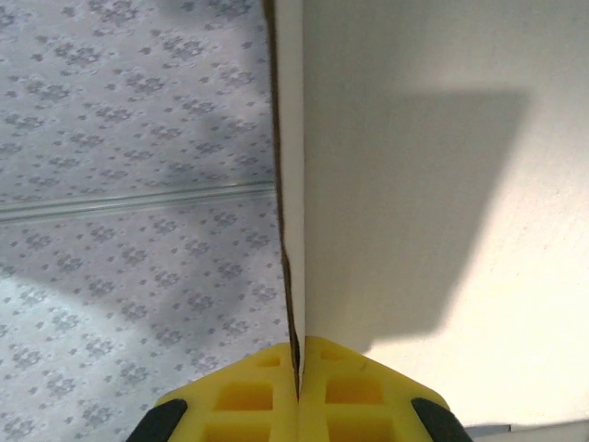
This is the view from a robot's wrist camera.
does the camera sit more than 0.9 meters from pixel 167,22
No

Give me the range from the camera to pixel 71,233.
Around 0.766 meters.

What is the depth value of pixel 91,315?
Maybe 0.707 meters.

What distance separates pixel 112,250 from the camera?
0.758 meters or so.

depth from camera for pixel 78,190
0.747 meters.

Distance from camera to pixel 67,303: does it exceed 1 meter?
No

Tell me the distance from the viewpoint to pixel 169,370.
Maybe 0.678 meters.

